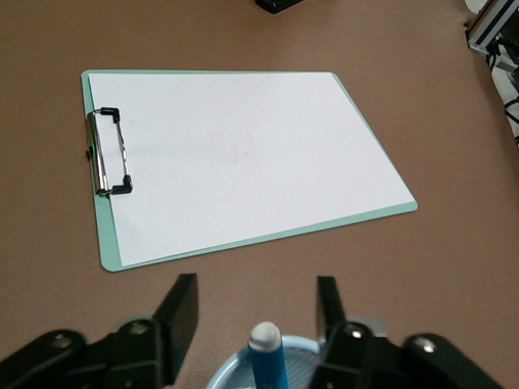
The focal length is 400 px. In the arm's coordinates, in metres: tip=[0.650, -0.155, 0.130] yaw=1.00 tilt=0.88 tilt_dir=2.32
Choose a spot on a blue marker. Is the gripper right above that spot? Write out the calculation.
Blue marker: at (266, 343)
Going straight down, the gripper lands at: (209, 373)
Offset right in the picture ~ 0.003 m
Offset up in the picture ~ -0.018 m (as if seen from straight overhead; perspective puts the point's pixel above the landing spot)
Picture right, in the arm's axes = (cos(yaw), sin(yaw)) = (cos(1.00), sin(1.00)) = (0.540, 0.841)
Picture up, in the arm's axes = (-sin(yaw), cos(yaw)) = (-0.841, 0.540)
Move = offset right * picture right + offset up * picture up = 0.003 * (0.540, 0.841) + (-0.018) * (-0.841, 0.540) = (0.017, -0.007) m
Goal = tip + move = (0.650, -0.155) + (0.017, -0.007) = (0.667, -0.162) m
Distance to move = sqrt(0.017**2 + (-0.007)**2) = 0.018 m
Lined up (within 0.02 m)? 0.018 < 0.02, so yes
